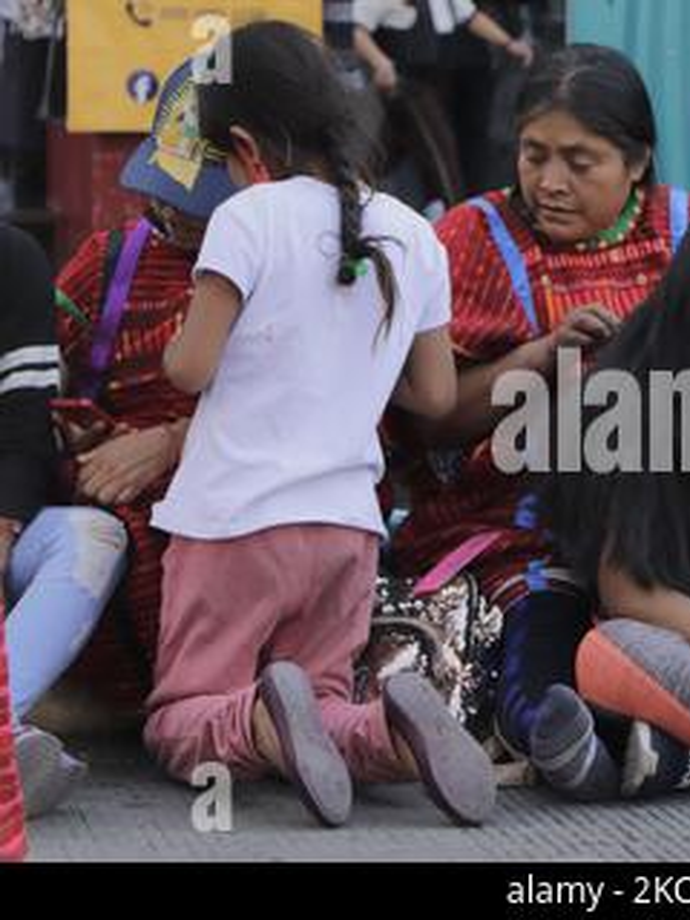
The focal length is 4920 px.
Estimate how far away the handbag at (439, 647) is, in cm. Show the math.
Endpoints: (483, 531), (483, 740)
Physical size ~ 33.2 cm
Size in pixels = 740 - 531 = 209 px
Depth = focal length * physical size / size in pixels = 4920 * 33.2 / 209 = 781.6 cm
